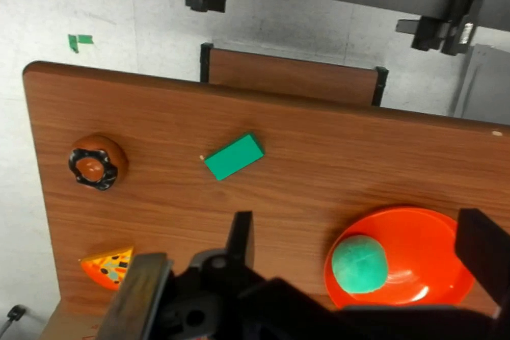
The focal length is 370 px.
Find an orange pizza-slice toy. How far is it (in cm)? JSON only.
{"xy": [104, 265], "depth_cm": 47.2}
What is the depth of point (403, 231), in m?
0.448
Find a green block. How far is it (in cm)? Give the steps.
Location: (242, 152)
Opposite edges: (210, 171), (259, 142)
Apparent size = √((259 - 210)² + (171 - 142)²) = 57 px
Actual size ≈ 6.3 cm
Distance from the camera = focal length × actual size / apparent size = 370 × 6.3 / 57 = 40.9 cm
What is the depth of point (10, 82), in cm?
122.1
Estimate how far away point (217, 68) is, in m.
1.087
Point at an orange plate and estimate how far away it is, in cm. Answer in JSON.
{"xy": [428, 279], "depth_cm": 47.7}
